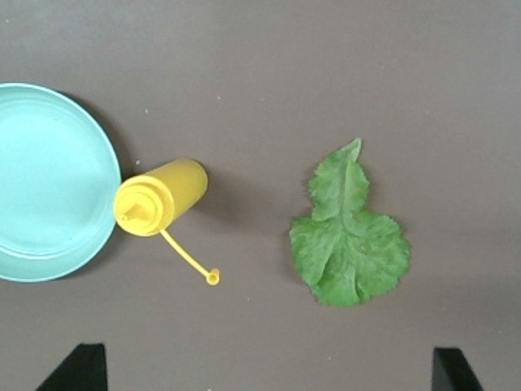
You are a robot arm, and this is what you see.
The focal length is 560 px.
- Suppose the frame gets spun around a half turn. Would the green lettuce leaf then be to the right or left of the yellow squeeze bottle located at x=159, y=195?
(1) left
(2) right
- (1)
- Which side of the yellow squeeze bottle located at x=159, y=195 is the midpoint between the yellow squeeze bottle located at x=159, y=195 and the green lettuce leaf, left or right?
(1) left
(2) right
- (2)
